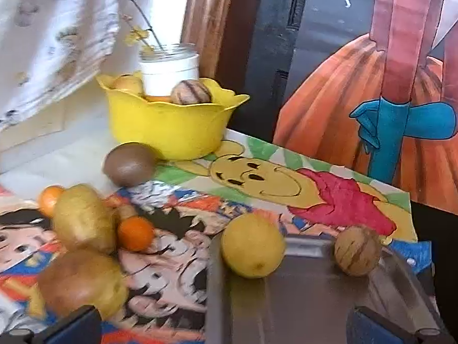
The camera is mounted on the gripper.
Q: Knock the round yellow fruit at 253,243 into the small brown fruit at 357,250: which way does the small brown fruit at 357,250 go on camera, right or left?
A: right
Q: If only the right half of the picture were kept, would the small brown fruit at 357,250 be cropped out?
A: no
